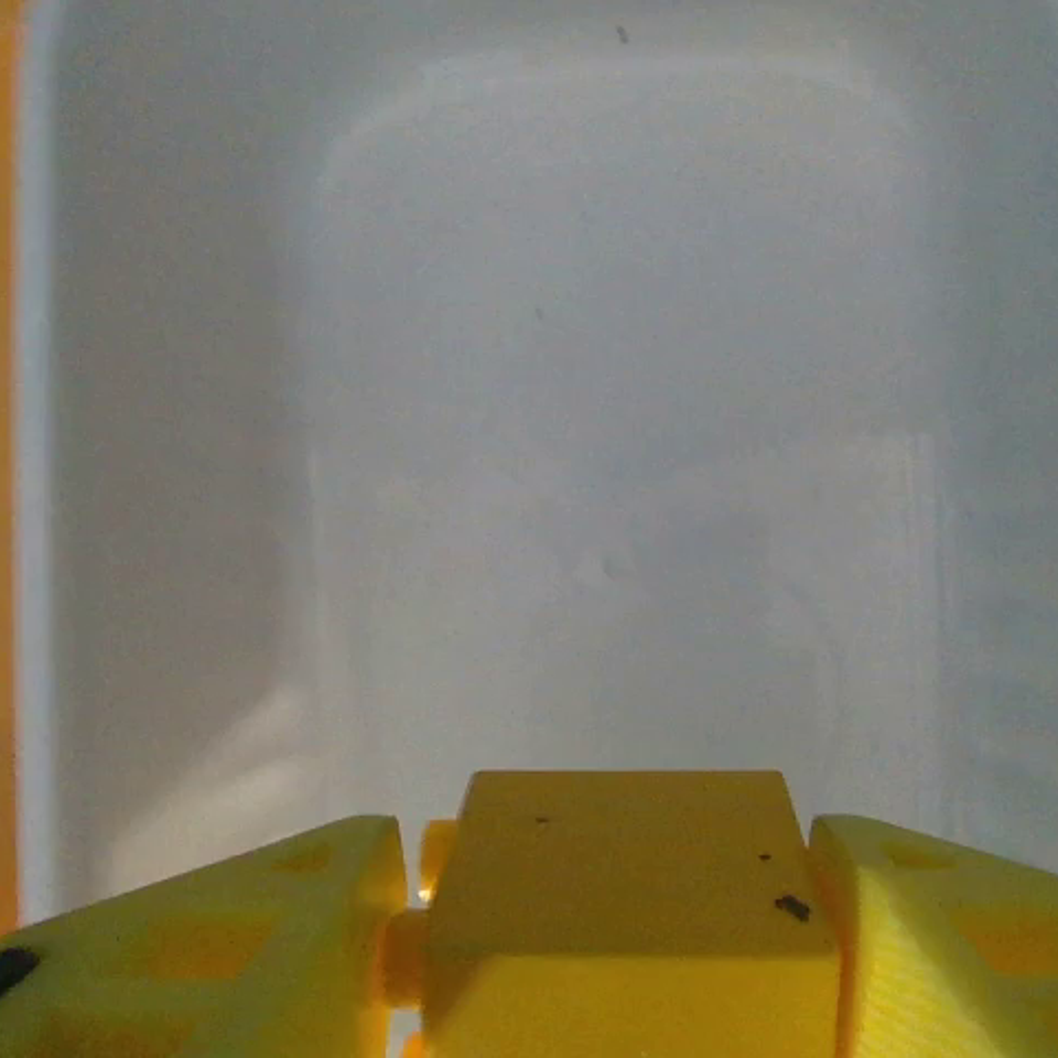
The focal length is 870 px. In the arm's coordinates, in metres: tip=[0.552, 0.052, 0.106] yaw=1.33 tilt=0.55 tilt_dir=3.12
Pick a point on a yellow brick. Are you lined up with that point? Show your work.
Yellow brick: pixel (618, 893)
Spot straight below the gripper: (604, 858)
Gap right in the image ~ 0.004 m
Gap up in the image ~ 0.001 m
Image right, in the arm's axes = (cos(yaw), sin(yaw)) = (cos(1.33), sin(1.33)) = (0.238, 0.971)
Image up, in the arm's axes = (-sin(yaw), cos(yaw)) = (-0.971, 0.238)
Move = gap right * image right + gap up * image up = 0.004 * (0.238, 0.971) + 0.001 * (-0.971, 0.238) = (0.000, 0.004) m
Target = tip + move = (0.552, 0.052) + (0.000, 0.004) = (0.552, 0.056) m
Distance to move = sqrt(0.000**2 + 0.004**2) = 0.004 m
Lined up (within 0.02 m)? 0.004 < 0.02, so yes
